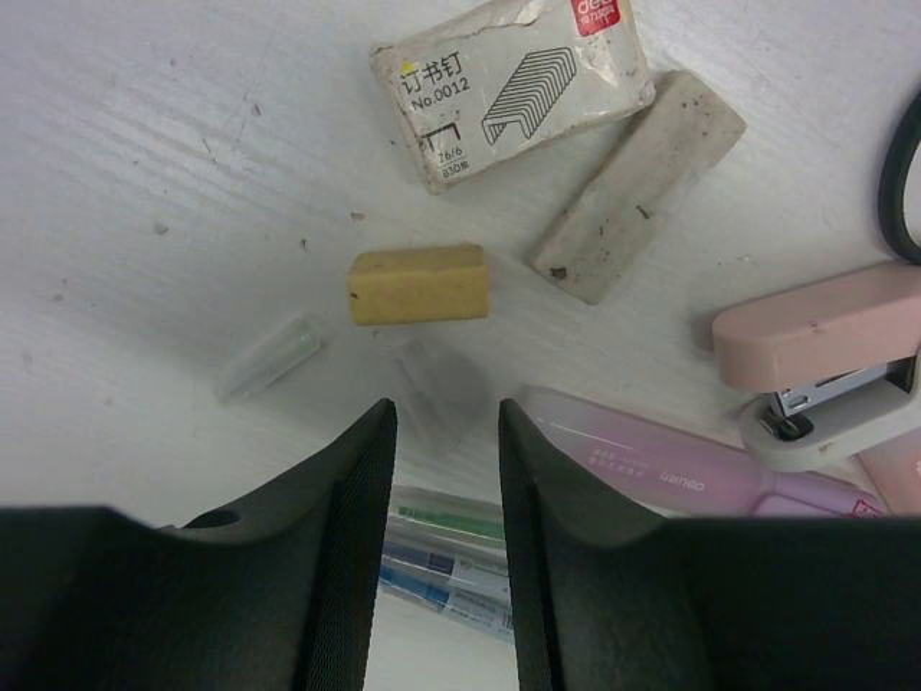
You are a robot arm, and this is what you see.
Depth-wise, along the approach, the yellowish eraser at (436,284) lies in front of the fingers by 15 millimeters.
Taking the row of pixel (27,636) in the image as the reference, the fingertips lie above it.
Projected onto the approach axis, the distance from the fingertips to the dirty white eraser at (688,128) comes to 38 millimeters.
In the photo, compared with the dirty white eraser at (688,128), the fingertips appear lower.
